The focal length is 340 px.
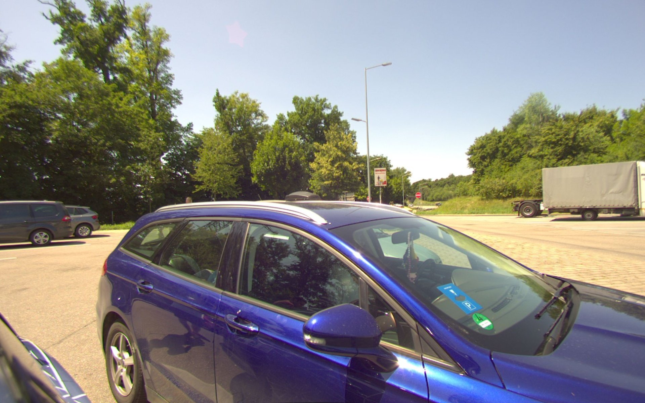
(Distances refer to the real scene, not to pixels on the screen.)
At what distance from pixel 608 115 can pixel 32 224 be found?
168ft

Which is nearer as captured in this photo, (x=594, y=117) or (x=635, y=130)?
(x=635, y=130)

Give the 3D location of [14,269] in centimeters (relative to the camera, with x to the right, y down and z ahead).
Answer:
(-733, 162, 810)

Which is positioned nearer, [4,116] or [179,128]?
[4,116]

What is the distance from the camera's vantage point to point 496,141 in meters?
45.9

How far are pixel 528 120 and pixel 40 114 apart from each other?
51.2m

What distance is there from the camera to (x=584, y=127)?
1429 inches

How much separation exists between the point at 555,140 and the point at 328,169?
28.0 m

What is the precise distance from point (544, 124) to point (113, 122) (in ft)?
162

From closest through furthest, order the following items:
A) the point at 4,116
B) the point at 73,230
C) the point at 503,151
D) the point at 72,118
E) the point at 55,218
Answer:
the point at 55,218
the point at 73,230
the point at 4,116
the point at 72,118
the point at 503,151

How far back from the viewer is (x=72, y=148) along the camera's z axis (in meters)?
24.3

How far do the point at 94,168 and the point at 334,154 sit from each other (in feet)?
63.7

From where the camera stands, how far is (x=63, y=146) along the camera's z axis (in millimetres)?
24654

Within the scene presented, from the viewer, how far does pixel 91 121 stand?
88.9ft

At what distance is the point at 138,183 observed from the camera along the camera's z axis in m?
28.5

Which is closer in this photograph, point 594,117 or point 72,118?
point 72,118

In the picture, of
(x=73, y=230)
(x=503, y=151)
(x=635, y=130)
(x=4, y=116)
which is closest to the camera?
(x=73, y=230)

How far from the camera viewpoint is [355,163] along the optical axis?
2317 cm

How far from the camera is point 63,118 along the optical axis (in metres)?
25.0

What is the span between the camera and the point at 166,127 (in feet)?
121

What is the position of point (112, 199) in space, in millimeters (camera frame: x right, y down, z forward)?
(-18522, -64, 30193)

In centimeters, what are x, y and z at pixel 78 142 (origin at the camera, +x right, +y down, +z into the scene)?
(-1739, -407, 2439)

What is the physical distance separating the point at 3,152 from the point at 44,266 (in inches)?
726
